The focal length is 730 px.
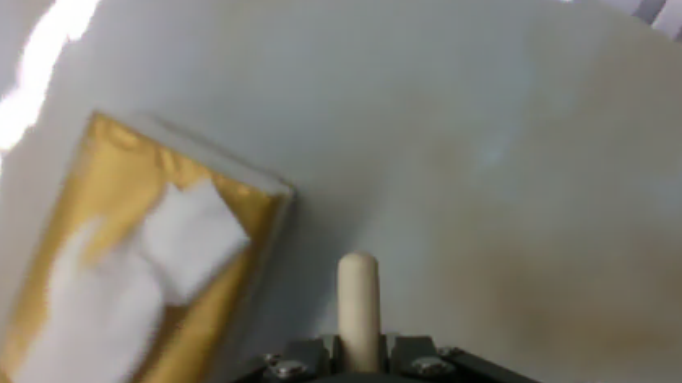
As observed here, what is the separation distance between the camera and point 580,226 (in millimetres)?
337

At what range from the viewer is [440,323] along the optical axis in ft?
1.152

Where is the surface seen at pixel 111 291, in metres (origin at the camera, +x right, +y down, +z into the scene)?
(-0.094, 0.041, 0.310)

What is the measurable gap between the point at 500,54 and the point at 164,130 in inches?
6.39

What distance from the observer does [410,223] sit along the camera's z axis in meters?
0.350

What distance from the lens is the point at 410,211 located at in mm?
350

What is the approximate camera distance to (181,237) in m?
0.310

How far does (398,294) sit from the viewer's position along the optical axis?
35.4cm

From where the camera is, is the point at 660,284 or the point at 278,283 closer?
the point at 660,284

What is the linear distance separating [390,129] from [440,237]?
0.187ft

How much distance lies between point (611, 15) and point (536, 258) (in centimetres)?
11.8

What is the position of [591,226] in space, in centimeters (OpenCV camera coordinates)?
(11.6, 1.6, 33.7)

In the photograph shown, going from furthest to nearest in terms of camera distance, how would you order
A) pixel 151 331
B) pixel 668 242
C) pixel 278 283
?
pixel 278 283 > pixel 668 242 > pixel 151 331

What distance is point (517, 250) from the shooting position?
343mm

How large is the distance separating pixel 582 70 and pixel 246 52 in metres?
0.160

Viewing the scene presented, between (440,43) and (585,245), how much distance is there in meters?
0.116

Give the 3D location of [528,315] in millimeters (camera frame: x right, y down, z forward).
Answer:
(88, 58, 344)

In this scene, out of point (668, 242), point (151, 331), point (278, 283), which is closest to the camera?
point (151, 331)

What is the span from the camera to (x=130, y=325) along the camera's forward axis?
0.310 metres

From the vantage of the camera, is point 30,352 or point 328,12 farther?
point 328,12

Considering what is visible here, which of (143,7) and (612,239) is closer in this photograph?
(612,239)

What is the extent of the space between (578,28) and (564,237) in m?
0.097

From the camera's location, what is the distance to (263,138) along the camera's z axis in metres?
0.359
